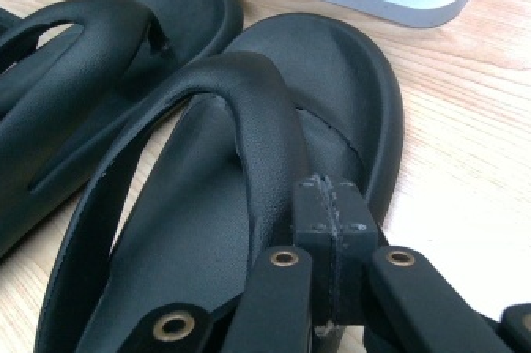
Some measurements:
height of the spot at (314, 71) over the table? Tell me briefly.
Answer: It's 18 mm up.
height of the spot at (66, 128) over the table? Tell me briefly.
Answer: Its height is 43 mm.
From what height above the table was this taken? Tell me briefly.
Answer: The camera is at 153 mm.
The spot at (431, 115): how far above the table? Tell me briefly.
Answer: It's 0 mm up.
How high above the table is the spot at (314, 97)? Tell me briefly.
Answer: Its height is 15 mm.
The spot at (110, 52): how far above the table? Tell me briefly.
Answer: Its height is 53 mm.
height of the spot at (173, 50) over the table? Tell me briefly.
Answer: Its height is 18 mm.
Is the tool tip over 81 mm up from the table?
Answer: No.
